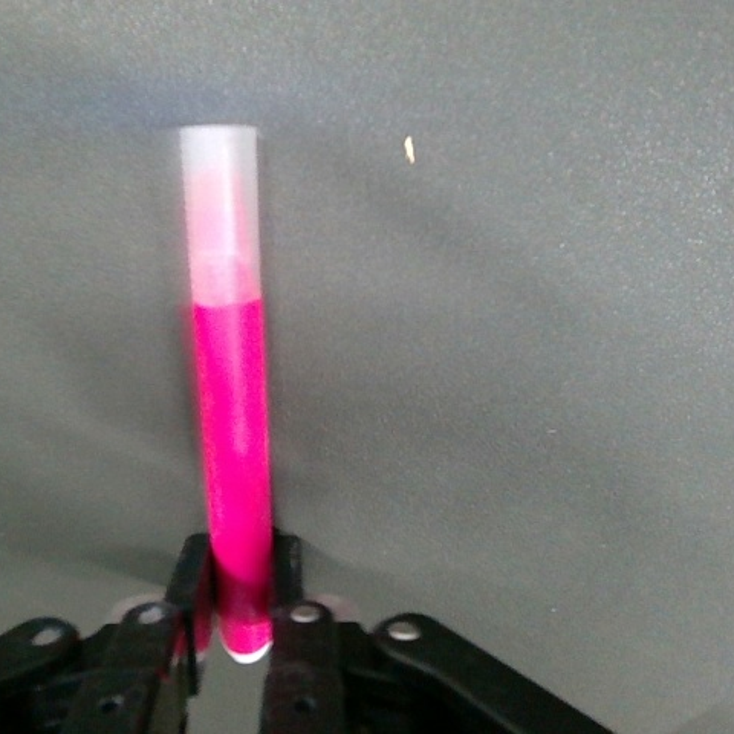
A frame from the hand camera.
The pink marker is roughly 17 mm across.
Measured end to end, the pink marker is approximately 132 mm.
